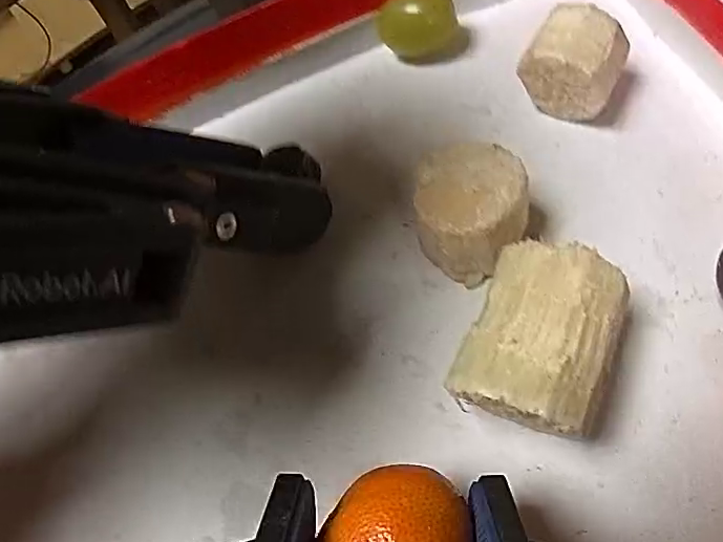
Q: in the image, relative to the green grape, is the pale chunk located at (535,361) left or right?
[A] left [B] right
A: [B] right
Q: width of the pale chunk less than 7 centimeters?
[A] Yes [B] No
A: [A] Yes
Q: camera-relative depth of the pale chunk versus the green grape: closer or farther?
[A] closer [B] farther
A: [A] closer
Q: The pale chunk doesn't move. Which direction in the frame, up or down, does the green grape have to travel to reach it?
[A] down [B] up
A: [A] down
